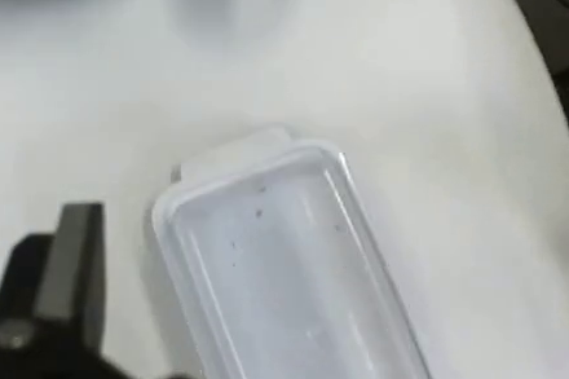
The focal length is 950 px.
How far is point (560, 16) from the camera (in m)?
1.431
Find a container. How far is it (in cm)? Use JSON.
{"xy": [304, 302], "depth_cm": 47.9}
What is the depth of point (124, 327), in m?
0.487
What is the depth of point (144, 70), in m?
0.507
